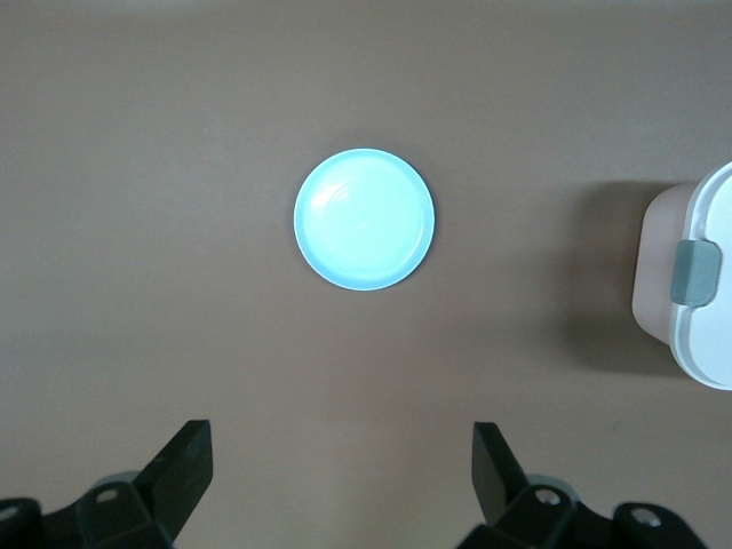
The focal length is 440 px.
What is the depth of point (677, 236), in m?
0.47
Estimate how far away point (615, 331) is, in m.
0.60
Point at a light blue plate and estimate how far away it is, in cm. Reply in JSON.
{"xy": [364, 211], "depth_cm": 59.3}
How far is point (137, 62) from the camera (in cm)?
59.3
